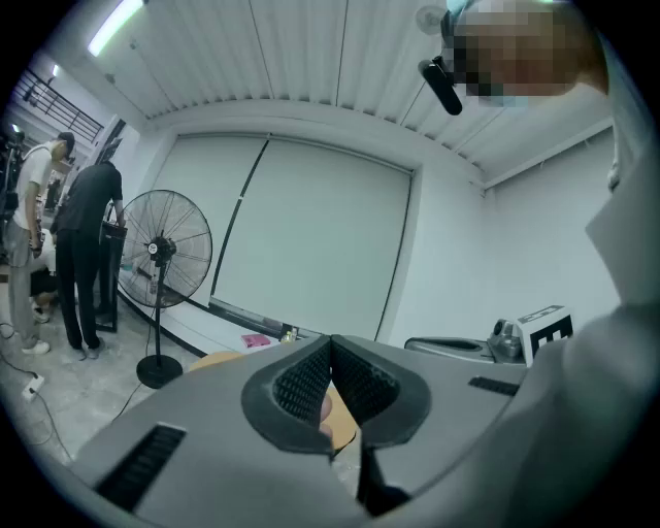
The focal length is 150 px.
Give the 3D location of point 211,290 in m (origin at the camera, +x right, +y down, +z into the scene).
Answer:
(-1.230, 0.298, 1.398)

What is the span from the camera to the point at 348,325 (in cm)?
145.7

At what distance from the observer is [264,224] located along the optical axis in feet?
4.801

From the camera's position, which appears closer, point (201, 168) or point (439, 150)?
point (439, 150)

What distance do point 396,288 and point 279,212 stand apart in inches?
53.51

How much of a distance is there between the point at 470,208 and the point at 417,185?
720 mm

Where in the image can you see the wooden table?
[349,425]

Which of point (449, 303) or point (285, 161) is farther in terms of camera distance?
point (285, 161)

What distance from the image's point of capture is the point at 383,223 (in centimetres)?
152.9

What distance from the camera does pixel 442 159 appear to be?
1334mm

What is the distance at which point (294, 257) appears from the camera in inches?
57.57

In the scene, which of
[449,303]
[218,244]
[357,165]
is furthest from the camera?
[357,165]

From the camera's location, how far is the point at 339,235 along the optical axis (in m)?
1.497

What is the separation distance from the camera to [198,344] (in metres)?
1.174

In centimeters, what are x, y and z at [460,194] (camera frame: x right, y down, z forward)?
(149.2, -77.1, 138.3)

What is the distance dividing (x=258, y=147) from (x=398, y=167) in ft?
5.417

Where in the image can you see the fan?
(165, 253)

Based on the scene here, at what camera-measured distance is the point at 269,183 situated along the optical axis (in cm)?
148.8

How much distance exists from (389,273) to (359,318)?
0.534m
